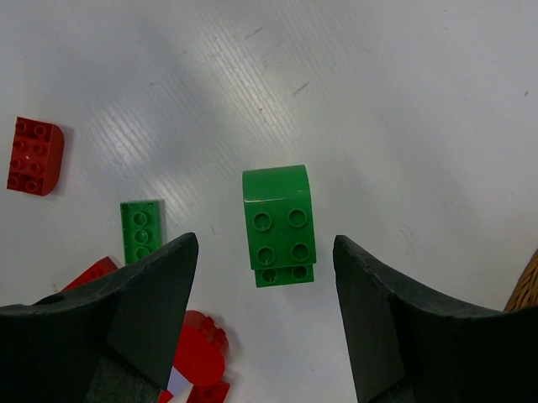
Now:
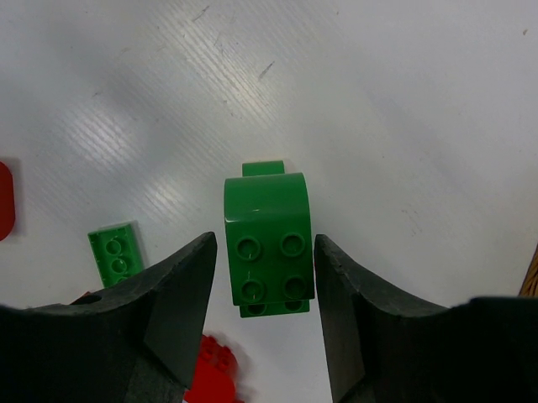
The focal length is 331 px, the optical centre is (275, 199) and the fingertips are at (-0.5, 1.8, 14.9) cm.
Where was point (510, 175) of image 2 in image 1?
[501, 214]
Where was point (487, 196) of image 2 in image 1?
[477, 229]
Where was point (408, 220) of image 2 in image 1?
[404, 239]
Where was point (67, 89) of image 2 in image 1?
[128, 76]
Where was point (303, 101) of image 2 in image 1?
[327, 120]
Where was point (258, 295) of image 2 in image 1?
[271, 259]
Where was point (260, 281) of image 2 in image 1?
[272, 248]
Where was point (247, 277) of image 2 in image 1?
[262, 244]
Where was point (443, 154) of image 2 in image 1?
[443, 187]
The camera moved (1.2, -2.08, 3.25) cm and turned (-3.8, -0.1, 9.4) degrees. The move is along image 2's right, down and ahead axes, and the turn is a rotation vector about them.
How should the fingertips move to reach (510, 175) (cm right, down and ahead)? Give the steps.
In image 1: (501, 214)
Lens distortion: small
With the camera's turn undone = (501, 214) rotated by (3.8, 0.1, -9.4) degrees = (500, 155)
Parallax in y = 155 − 175 = -20 px
Pixels from centre = 155 − 199 = -44 px
Depth = (focal length × move down − pixels from centre × move ahead) ÷ parallax = (331 × (-2.08) − (-44) × 3.25) ÷ (-20) = (-688.48 − (-143)) ÷ (-20) = -545.48 ÷ (-20) = 27.3 cm
Right of the camera ≈ 19.7 cm
Down from the camera ≈ -2.1 cm
From the fingertips = (right, down, depth) − fingertips = (19.7, -2.1, 27.3) − (-0.5, 1.8, 14.9) = (20.2, -3.9, 12.4) cm
Between the fingers? no
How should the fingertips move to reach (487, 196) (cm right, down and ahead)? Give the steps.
In image 1: (477, 229)
Lens distortion: small
With the camera's turn undone = (477, 229) rotated by (3.8, 0.1, -9.4) degrees = (478, 174)
Parallax in y = 174 − 196 = -22 px
Pixels from centre = 174 − 199 = -25 px
Depth = (focal length × move down − pixels from centre × move ahead) ÷ parallax = (331 × (-2.08) − (-25) × 3.25) ÷ (-22) = (-688.48 − (-81.25)) ÷ (-22) = -607.23 ÷ (-22) = 27.6 cm
Right of the camera = (x − centre x) × depth ÷ focal length = (487 − 275) × 27.6 ÷ 331 = 17.7 cm
Down from the camera = (y − centre y) × depth ÷ focal length = (196 − 199) × 27.6 ÷ 331 = -0.3 cm
From the fingertips = (right, down, depth) − fingertips = (17.7, -0.3, 27.6) − (-0.5, 1.8, 14.9) = (18.2, -2.1, 12.7) cm
Between the fingers? no
